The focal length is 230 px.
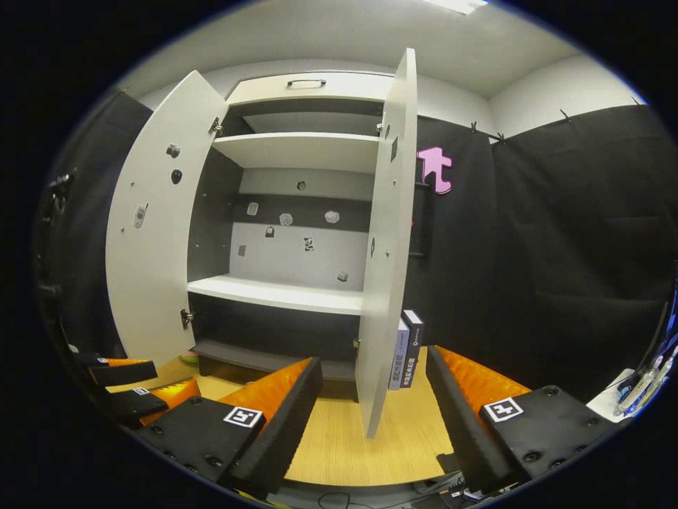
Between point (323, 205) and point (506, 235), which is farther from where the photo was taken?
point (506, 235)

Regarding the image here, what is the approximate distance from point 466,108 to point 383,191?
5.990 ft

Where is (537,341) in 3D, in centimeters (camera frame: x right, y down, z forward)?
(84.4, 42.7, 61.1)

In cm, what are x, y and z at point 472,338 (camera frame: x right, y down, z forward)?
(67.5, 49.5, 92.8)

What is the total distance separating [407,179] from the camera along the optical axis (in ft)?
0.766

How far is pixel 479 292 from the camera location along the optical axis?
3.047ft

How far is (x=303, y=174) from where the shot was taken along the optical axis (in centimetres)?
78.3

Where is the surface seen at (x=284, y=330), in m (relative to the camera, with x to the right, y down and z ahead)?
(-0.212, 0.320, 0.786)

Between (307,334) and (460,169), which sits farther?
(460,169)

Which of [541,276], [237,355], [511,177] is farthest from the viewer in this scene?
[511,177]

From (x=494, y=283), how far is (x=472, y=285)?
0.436ft

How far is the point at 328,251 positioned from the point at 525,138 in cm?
124.4

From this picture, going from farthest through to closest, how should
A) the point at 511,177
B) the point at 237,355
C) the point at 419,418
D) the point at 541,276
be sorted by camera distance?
the point at 511,177
the point at 541,276
the point at 237,355
the point at 419,418

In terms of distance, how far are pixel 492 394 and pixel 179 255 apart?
607 millimetres

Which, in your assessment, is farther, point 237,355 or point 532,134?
point 532,134

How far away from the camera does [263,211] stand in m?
0.786

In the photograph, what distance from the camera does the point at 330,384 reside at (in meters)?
0.609

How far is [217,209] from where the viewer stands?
2.116 feet

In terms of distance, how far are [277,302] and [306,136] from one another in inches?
18.42

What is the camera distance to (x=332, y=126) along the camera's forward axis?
0.651m

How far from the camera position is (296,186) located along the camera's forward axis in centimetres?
78.5

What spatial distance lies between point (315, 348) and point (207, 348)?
1.140 ft

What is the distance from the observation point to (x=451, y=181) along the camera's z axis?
0.945m
